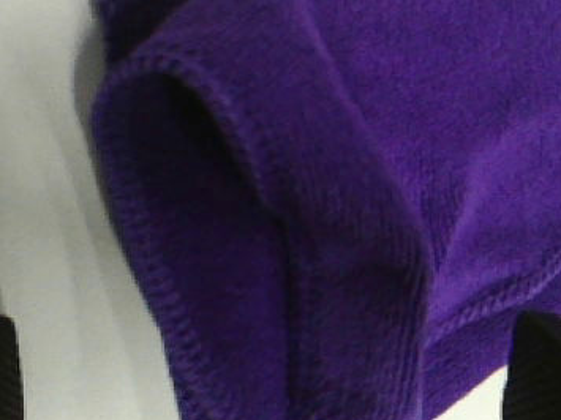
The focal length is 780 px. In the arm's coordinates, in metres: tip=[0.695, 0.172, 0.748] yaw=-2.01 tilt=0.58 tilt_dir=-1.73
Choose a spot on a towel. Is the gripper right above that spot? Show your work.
Towel: pixel (424, 89)
Where the gripper would land: (205, 331)
Error right in the image ~ 0.051 m
Error up in the image ~ 0.039 m
Image right, in the arm's axes = (cos(yaw), sin(yaw)) = (cos(-2.01), sin(-2.01)) = (-0.425, -0.905)
Image up, in the arm's axes = (-sin(yaw), cos(yaw)) = (0.905, -0.425)
Move = error right * image right + error up * image up = 0.051 * (-0.425, -0.905) + 0.039 * (0.905, -0.425) = (0.014, -0.063) m
Target = tip + move = (0.695, 0.172) + (0.014, -0.063) = (0.709, 0.109) m
Distance to move = sqrt(0.014**2 + (-0.063)**2) = 0.065 m
Lined up (within 0.02 m)? 0.065 >= 0.02, so no
